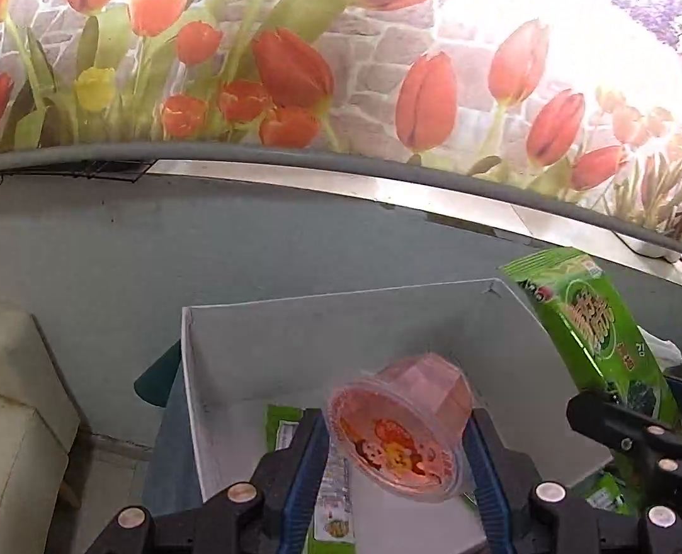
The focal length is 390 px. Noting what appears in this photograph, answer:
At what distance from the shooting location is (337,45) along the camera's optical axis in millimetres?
302

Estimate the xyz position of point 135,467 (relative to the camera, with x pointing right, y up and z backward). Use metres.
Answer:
(-0.537, -0.450, -0.789)

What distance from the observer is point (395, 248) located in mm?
453

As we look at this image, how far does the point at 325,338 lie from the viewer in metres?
0.319

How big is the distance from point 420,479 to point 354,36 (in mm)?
337

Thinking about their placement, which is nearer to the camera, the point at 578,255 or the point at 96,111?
the point at 578,255

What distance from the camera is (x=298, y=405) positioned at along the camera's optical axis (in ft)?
1.111

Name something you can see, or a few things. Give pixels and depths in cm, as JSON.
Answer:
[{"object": "green-and-white wrapper", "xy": [332, 531], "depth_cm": 23.7}, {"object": "box", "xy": [340, 323], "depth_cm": 31.4}, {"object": "translucent pink jelly cup", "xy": [400, 437], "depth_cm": 10.1}, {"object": "blind", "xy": [403, 40], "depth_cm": 29.9}]

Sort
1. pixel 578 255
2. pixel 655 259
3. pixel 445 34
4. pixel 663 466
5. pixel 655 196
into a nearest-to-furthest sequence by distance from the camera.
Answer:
pixel 663 466 → pixel 578 255 → pixel 445 34 → pixel 655 196 → pixel 655 259

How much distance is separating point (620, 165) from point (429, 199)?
0.819 feet

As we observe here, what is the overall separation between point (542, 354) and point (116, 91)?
1.558 feet

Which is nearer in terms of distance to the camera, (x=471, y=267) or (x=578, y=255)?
(x=578, y=255)

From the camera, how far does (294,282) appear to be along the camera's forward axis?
1.584ft

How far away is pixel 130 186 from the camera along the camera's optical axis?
1.340 ft

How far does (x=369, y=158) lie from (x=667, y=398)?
32.1cm

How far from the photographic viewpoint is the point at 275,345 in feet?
0.999

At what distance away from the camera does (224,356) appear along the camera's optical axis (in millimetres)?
293

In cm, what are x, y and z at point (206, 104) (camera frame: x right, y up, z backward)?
(-13.0, 16.3, -32.5)
